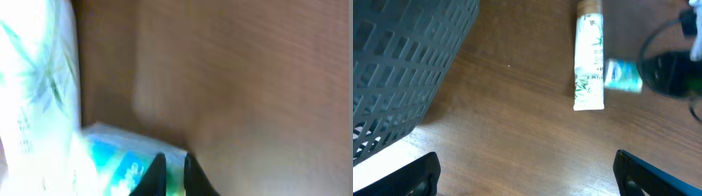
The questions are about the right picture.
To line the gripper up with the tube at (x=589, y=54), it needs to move 11.7 cm to the right.
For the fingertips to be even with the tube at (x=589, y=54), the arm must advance 26.7 cm.
